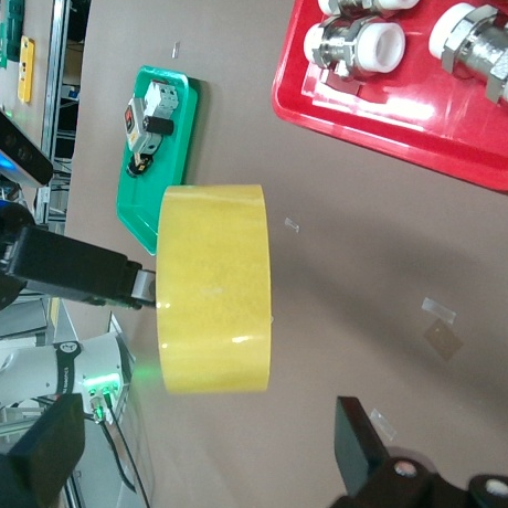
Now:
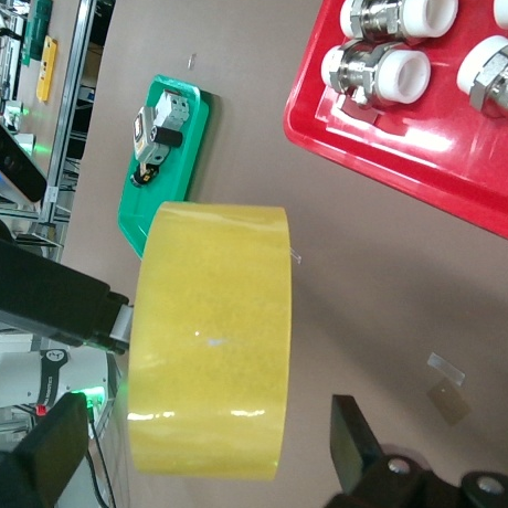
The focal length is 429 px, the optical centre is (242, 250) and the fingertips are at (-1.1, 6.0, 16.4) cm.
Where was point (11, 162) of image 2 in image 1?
[23, 154]
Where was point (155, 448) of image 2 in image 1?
[180, 372]
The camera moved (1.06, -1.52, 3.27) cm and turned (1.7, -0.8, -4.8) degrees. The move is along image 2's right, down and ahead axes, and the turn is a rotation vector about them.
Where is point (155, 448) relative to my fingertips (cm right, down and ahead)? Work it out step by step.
Match in image 1: (180, 372)
Lens distortion: small
Corrected for the turn = (180, 372) rotated by (-1.7, 0.8, 4.8) degrees = (175, 380)
Shift in y = 380 - 448 = -68 px
Pixels from centre = 380 - 250 = 130 px
Depth = (focal length × move down - pixels from centre × move ahead) / shift = (429 × (-1.52) - 130 × 3.27) / (-68) = (-652.08 - 425.1) / (-68) = -1077.18 / (-68) = 15.8 cm
Right of the camera = (x - centre x) × depth / focal length = (155 - 242) × 15.8 / 429 = -3.2 cm
Down from the camera = (y - centre y) × depth / focal length = (448 - 250) × 15.8 / 429 = 7.3 cm
From the fingertips = (right, down, depth) - fingertips = (-3.2, 7.3, 15.8) - (-1.1, 6.0, 16.4) = (-2.1, 1.3, -0.6) cm
Is that point where the fingertips would close? maybe
